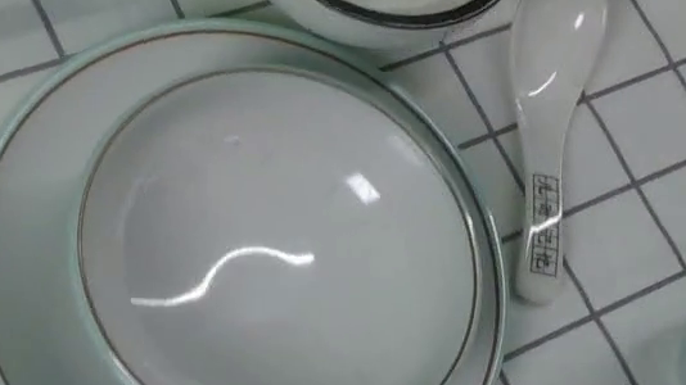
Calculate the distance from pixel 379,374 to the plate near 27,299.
0.112 m
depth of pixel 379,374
0.361 m
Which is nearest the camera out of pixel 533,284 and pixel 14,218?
pixel 14,218
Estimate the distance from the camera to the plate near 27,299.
0.356 m
